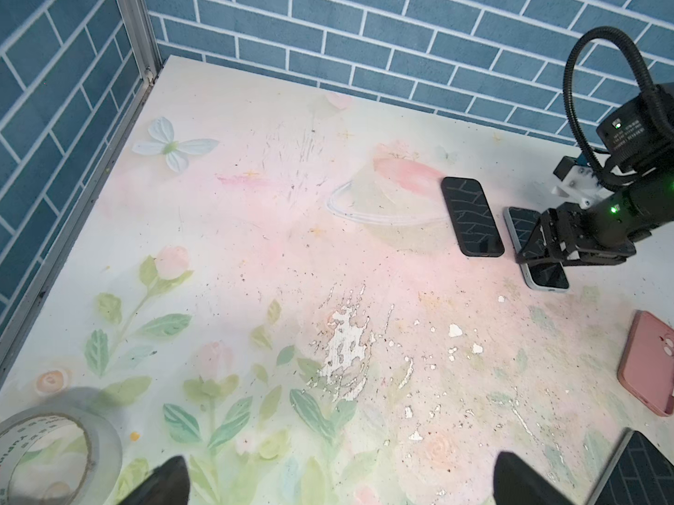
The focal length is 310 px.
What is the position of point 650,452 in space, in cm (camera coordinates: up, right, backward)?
(-23.2, 39.2, -36.0)

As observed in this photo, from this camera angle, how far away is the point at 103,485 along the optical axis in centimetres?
24.0

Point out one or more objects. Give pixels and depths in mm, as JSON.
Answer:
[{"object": "bare black phone", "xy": [633, 484], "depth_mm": 336}, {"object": "pink phone case", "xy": [653, 362], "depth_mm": 437}]

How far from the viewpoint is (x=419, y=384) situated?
359 mm

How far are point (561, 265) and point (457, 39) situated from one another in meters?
0.40

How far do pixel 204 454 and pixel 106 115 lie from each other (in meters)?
0.51

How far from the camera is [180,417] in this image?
0.980ft

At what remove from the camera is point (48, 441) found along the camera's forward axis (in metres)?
0.27

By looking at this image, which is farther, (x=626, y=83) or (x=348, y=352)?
(x=626, y=83)

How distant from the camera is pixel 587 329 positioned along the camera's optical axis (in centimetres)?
44.9

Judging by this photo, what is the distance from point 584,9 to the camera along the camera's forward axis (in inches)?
21.55

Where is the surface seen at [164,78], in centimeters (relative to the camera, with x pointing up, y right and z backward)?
(27.8, -29.9, -57.9)

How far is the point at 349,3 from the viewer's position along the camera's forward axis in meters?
0.56

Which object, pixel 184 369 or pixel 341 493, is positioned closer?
pixel 341 493

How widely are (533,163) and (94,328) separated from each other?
774mm

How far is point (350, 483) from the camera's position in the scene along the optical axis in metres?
0.29

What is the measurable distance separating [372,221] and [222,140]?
272mm
